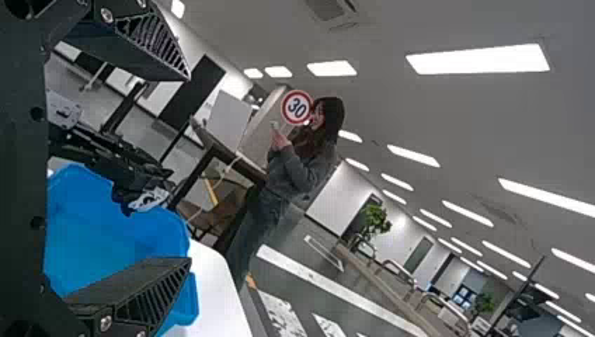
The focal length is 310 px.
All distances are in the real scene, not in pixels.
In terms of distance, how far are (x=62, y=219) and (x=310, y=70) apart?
5.01 m

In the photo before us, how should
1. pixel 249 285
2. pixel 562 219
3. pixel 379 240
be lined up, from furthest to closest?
1. pixel 379 240
2. pixel 562 219
3. pixel 249 285

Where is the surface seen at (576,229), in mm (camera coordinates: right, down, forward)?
(3482, 791, 3836)

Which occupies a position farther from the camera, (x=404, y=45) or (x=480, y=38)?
(x=404, y=45)

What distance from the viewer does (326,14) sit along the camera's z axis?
334.2 centimetres

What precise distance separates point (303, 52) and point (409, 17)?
2.29 meters

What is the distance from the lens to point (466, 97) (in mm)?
3091

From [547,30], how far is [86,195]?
8.442 ft

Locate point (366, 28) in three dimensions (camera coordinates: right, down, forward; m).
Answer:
(0.676, -1.437, 3.144)

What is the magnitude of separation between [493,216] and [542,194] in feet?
5.95

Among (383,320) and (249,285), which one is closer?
(249,285)

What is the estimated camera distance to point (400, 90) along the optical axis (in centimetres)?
379.7

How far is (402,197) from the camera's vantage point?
24.018 ft

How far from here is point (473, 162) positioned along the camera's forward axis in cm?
416.6

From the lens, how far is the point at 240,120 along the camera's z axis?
153.3 centimetres

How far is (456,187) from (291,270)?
10.795 ft

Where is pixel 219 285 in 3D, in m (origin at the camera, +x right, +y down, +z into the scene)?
(-0.182, 0.263, 0.674)

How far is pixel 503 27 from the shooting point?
2.12 metres

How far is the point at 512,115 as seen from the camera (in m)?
2.84

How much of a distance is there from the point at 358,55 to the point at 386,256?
475.9cm

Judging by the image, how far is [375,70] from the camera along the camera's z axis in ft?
12.38

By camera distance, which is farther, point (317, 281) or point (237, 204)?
point (317, 281)

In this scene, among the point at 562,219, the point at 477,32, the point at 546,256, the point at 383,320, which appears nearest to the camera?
the point at 477,32
